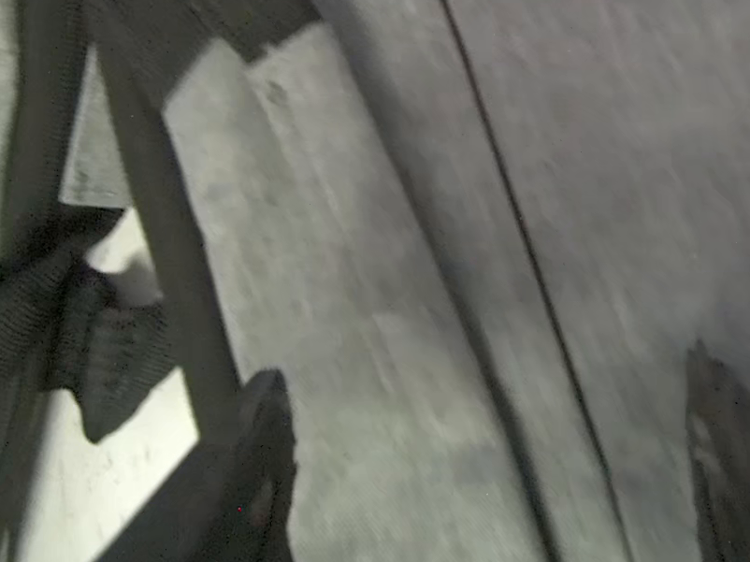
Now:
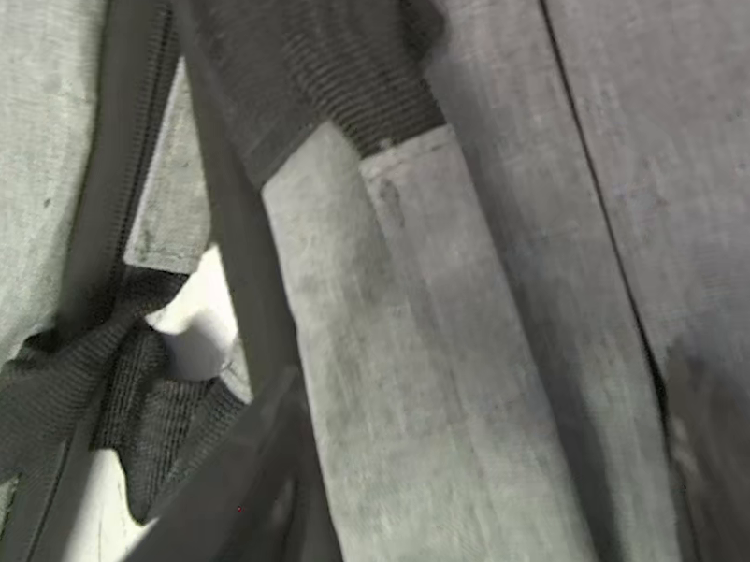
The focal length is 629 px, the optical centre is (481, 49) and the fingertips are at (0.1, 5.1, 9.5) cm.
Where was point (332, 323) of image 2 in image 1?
[237, 226]
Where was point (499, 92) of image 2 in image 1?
out of view
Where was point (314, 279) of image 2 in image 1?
[217, 186]
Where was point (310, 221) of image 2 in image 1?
[209, 132]
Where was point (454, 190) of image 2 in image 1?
[334, 80]
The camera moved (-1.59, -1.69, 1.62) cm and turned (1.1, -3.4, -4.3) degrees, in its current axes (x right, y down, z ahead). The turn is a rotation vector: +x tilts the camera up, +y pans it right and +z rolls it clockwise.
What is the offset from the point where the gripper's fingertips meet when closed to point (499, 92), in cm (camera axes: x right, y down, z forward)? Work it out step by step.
Same point in image 1: out of view, so can't triangulate
Depth by eye ≈ 10.4 cm
Right of the camera = (x - centre x) × depth / focal length = (499 - 481) × 10.4 / 629 = 0.3 cm
Down from the camera = (y - centre y) × depth / focal length = (92 - 49) × 10.4 / 629 = 0.7 cm
Offset = (right, down, depth) - fingertips = (0.3, 0.7, 10.4) - (0.1, 5.1, 9.5) = (0.2, -4.4, 0.9) cm
Between the fingers? no
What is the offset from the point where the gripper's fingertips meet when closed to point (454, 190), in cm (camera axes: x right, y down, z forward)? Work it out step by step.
Same point in image 1: (334, 80)
Lens distortion: small, but non-square pixels can throw off triangulation
Depth by eye ≈ 9.8 cm
Right of the camera = (x - centre x) × depth / focal length = (454 - 481) × 9.8 / 629 = -0.4 cm
Down from the camera = (y - centre y) × depth / focal length = (190 - 49) × 9.8 / 629 = 2.2 cm
Offset = (right, down, depth) - fingertips = (-0.4, 2.2, 9.8) - (0.1, 5.1, 9.5) = (-0.5, -2.9, 0.3) cm
Between the fingers? no
